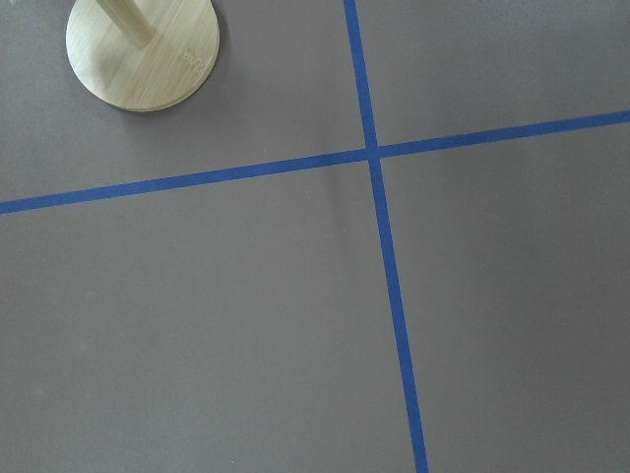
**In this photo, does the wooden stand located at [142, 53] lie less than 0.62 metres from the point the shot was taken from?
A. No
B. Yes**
B

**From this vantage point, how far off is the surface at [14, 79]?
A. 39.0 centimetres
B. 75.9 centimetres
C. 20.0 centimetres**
A

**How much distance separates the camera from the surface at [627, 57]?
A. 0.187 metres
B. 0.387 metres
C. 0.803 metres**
B

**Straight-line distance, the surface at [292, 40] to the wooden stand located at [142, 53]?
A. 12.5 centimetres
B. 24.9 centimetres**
A

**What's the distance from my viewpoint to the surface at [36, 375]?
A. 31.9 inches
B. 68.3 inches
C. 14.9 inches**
C

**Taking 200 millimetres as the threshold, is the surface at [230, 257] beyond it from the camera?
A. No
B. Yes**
B

